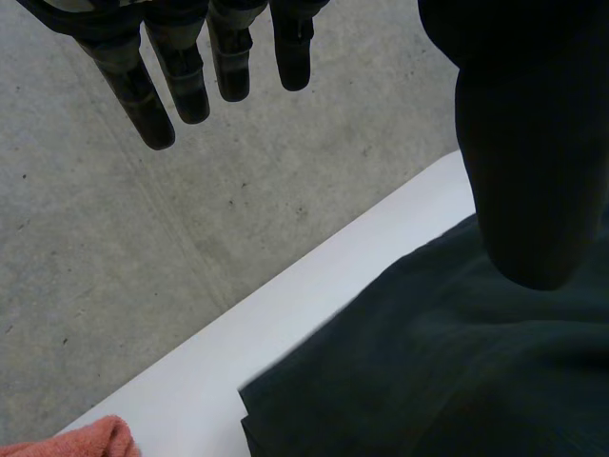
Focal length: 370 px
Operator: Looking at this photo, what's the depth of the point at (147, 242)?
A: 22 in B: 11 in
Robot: A
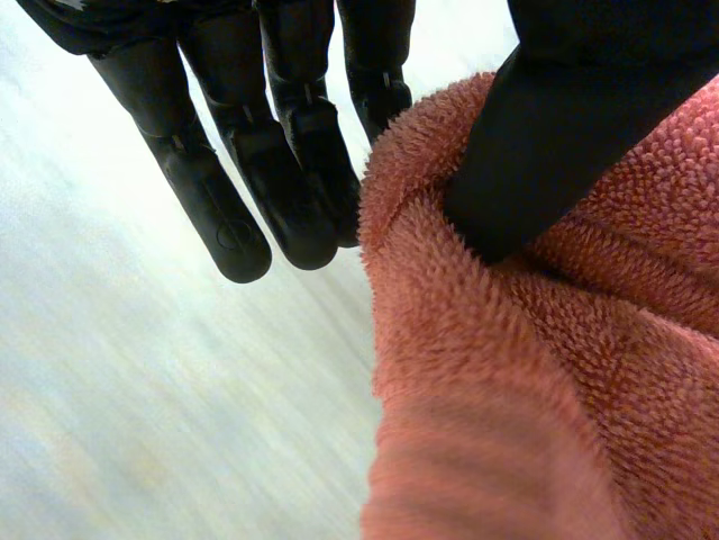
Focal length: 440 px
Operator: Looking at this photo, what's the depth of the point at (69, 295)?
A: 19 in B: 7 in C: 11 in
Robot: A
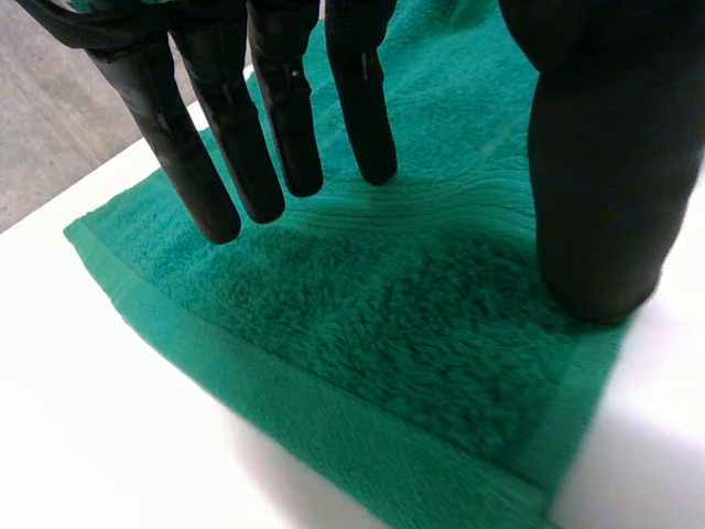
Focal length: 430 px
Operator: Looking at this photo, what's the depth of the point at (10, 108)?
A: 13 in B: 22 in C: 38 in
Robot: B
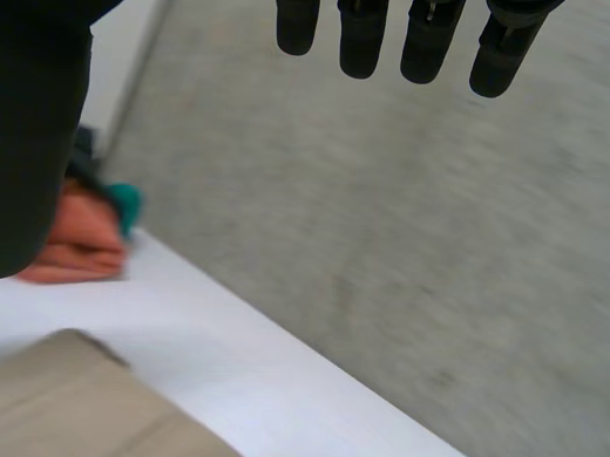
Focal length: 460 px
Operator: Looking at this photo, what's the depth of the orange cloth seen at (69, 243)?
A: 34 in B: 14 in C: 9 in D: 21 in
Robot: D
